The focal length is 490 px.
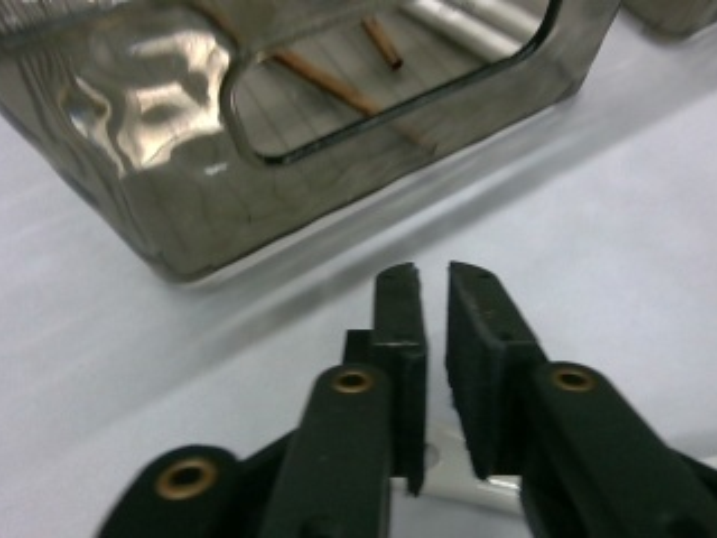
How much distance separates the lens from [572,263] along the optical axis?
13.5cm

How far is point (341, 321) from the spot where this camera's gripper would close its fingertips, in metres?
0.029

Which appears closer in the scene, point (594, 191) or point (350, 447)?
point (350, 447)

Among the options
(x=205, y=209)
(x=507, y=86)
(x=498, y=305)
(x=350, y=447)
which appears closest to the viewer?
(x=350, y=447)

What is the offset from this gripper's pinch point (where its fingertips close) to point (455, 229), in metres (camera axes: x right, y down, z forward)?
(0.011, -0.019, 0.029)

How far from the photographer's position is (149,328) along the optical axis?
0.439 ft

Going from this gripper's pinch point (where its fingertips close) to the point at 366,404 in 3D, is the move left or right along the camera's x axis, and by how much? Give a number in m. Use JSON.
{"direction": "left", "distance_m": 0.016}

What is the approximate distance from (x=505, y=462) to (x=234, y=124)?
80 mm

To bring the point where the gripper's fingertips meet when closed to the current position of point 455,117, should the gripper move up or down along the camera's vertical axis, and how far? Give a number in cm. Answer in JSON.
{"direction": "up", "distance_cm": 5.0}

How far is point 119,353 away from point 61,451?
0.026m

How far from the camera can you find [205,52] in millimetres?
84

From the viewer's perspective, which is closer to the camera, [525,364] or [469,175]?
[525,364]

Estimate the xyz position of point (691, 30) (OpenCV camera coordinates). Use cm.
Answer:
(12.0, -8.6, 16.5)

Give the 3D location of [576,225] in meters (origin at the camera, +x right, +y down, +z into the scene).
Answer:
(0.065, -0.013, 0.140)

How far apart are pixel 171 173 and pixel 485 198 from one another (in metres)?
0.088

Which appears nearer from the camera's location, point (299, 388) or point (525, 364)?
point (525, 364)

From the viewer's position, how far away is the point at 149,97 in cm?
8.6

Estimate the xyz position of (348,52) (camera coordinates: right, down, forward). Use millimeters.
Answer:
(-3, -77, 173)

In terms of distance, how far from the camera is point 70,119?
0.270 ft

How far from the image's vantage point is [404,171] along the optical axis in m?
0.144

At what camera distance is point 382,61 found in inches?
6.73

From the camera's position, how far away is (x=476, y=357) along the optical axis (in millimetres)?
78

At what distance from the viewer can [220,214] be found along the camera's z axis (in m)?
0.119

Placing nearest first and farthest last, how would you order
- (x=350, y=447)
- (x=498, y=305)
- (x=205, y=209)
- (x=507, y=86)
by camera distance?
(x=350, y=447), (x=498, y=305), (x=205, y=209), (x=507, y=86)

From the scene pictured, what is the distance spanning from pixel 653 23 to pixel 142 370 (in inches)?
7.96

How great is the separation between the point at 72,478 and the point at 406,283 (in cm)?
9.3
